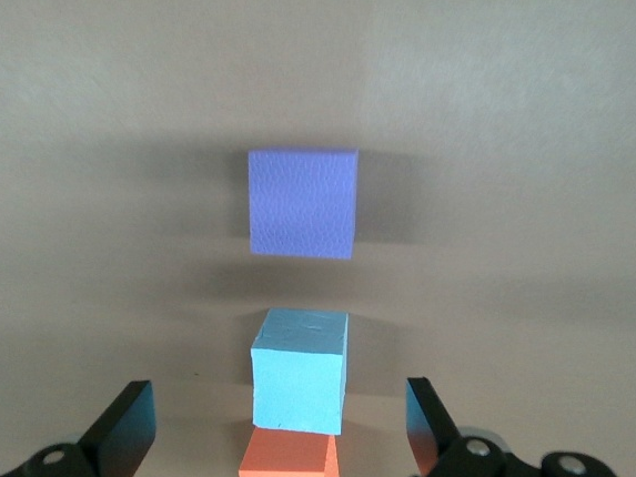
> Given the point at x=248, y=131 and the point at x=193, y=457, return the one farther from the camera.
point at x=193, y=457
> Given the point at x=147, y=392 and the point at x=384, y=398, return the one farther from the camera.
point at x=384, y=398
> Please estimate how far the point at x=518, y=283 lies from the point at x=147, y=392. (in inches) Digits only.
9.9
